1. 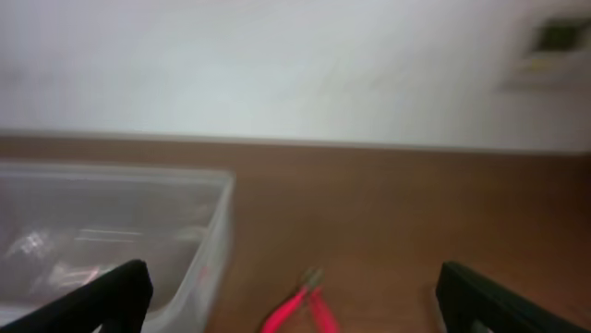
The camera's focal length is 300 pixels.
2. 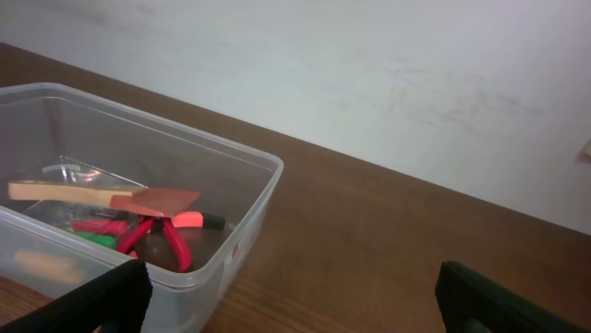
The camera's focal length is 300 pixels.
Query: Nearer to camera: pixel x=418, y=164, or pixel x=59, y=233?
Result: pixel x=59, y=233
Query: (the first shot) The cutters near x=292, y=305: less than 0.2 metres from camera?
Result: Nope
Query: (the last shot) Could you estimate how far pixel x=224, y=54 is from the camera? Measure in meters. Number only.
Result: 0.625
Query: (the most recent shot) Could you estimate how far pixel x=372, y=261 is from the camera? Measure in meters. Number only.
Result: 0.367
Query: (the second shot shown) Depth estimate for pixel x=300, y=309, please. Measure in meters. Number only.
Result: 0.286
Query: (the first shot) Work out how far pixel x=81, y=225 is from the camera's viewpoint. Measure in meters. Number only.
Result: 0.401
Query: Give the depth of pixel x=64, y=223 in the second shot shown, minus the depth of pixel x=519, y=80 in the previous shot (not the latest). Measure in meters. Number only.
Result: -0.301
